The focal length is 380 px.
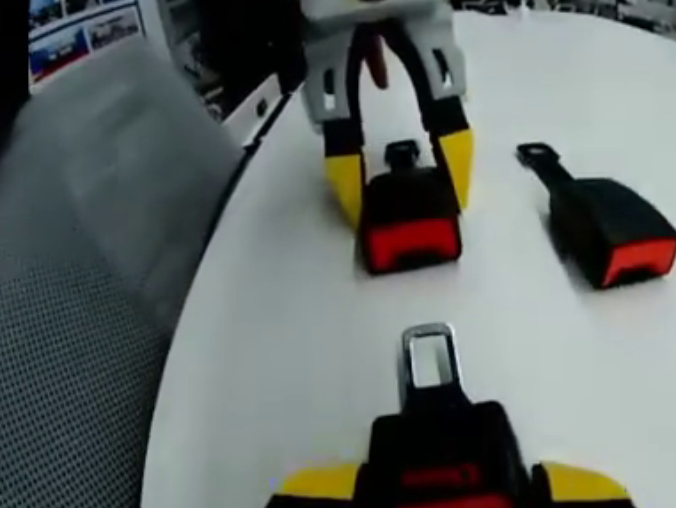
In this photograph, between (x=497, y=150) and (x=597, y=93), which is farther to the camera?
(x=597, y=93)

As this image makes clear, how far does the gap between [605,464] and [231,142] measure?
1.339ft

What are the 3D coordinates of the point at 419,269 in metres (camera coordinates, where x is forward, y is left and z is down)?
(0.192, -0.042, 0.008)

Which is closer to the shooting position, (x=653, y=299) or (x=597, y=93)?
(x=653, y=299)

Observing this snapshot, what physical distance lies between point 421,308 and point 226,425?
108 millimetres

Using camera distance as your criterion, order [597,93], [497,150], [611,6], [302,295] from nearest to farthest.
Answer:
[302,295]
[497,150]
[597,93]
[611,6]

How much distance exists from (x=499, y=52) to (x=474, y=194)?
0.502m

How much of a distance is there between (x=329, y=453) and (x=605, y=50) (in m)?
0.853

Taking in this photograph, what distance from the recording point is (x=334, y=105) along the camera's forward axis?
0.208 m

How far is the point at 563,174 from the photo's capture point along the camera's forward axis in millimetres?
216

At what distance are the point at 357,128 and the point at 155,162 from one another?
7.06 inches

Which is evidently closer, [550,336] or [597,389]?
[597,389]

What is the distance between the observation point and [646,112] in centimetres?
29.1

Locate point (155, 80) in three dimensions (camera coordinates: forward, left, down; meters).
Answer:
(0.296, 0.182, -0.163)

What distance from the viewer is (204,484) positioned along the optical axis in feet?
0.441

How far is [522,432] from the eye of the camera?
0.112 meters

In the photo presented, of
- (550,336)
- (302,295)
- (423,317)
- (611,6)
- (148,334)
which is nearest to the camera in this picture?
(550,336)

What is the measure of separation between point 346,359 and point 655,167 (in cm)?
27.4

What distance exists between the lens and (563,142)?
261mm

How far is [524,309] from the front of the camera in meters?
0.153

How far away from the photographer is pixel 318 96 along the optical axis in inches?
8.23

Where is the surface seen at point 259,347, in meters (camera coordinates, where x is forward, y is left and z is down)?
(0.183, 0.041, 0.045)

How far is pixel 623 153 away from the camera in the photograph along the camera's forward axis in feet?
0.769
